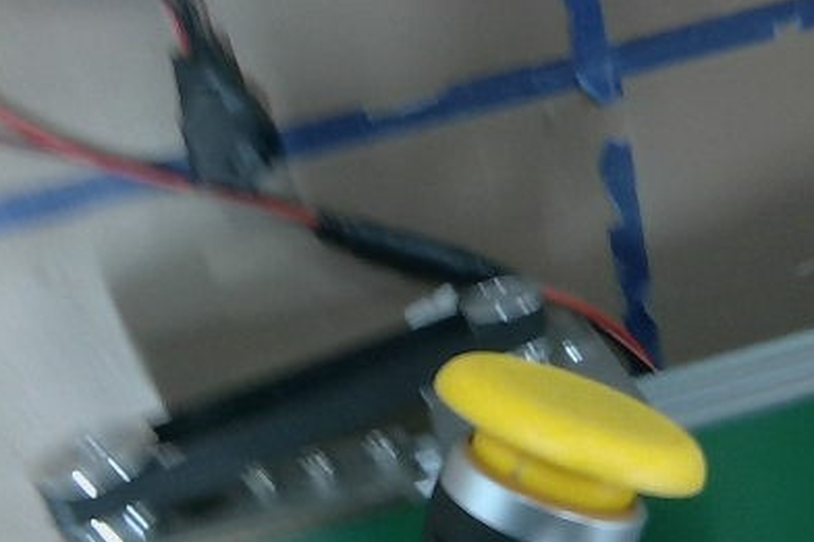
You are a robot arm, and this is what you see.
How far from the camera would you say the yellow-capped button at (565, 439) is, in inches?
around 5.2 inches

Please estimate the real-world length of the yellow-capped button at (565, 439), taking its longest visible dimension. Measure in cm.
around 4.0 centimetres

